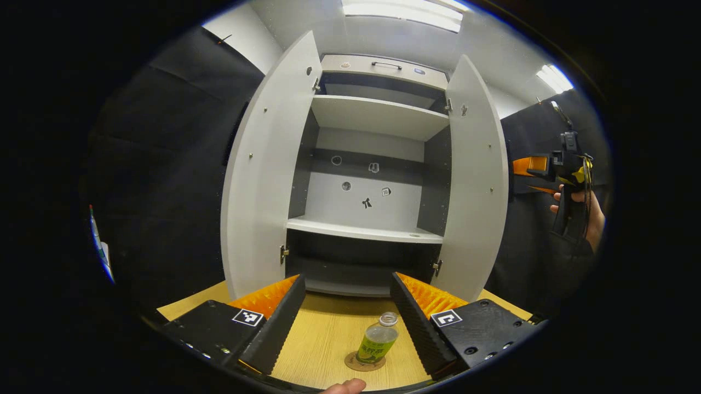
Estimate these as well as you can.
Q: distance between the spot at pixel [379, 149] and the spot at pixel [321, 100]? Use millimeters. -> 334 mm.
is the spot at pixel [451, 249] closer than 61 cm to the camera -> Yes.
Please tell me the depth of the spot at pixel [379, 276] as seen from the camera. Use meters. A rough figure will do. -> 0.58 m.
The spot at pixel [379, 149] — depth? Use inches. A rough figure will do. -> 27 in.
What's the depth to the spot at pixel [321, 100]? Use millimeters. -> 459 mm.
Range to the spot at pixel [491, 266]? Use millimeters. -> 243 mm.
